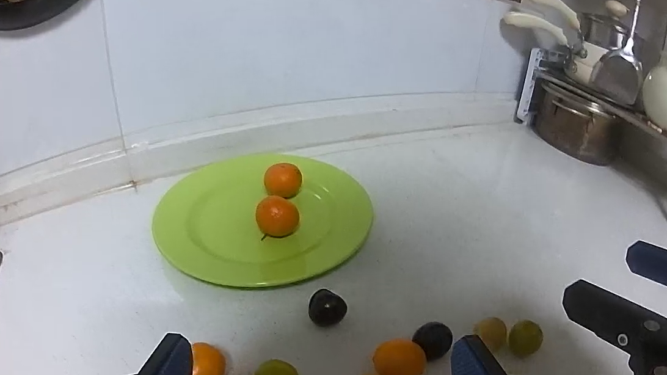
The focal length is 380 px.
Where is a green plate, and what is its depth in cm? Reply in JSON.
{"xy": [204, 251], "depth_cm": 32.5}
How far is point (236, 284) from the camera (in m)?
0.286
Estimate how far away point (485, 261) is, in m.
0.343
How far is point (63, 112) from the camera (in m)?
0.350
